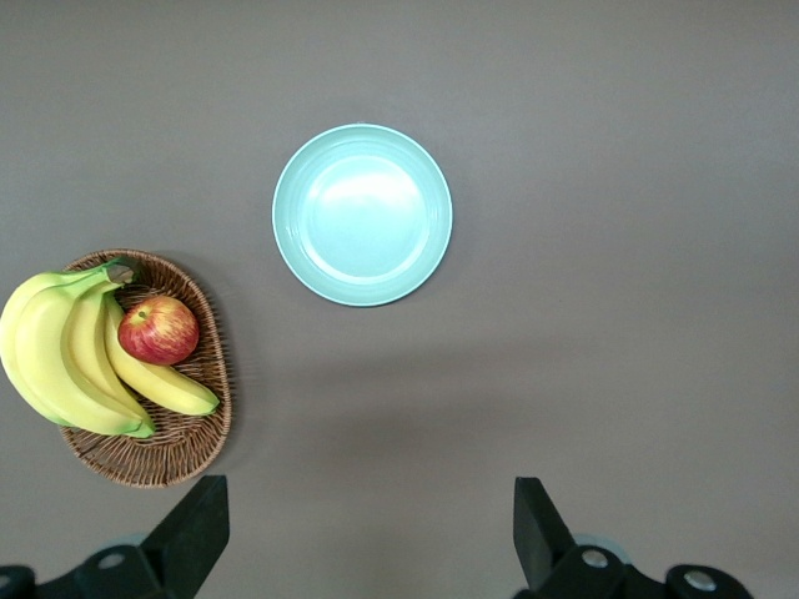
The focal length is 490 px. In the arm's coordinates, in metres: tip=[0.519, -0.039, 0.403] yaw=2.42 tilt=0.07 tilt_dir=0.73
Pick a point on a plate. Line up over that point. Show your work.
Plate: at (362, 206)
Spot straight below the gripper: (397, 304)
Error right in the image ≈ -0.037 m
Error up in the image ≈ 0.114 m
Image right, in the arm's axes = (cos(yaw), sin(yaw)) = (cos(2.42), sin(2.42)) = (-0.751, 0.661)
Image up, in the arm's axes = (-sin(yaw), cos(yaw)) = (-0.661, -0.751)
Move = error right × image right + error up × image up = -0.037 × (-0.751, 0.661) + 0.114 × (-0.661, -0.751) = (-0.048, -0.110) m
Goal = tip + move = (0.519, -0.039) + (-0.048, -0.110) = (0.471, -0.149) m
Distance to move = √((-0.048)² + (-0.110)²) = 0.120 m
Lined up before the move (within 0.02 m)? 0.120 ≥ 0.02, so no
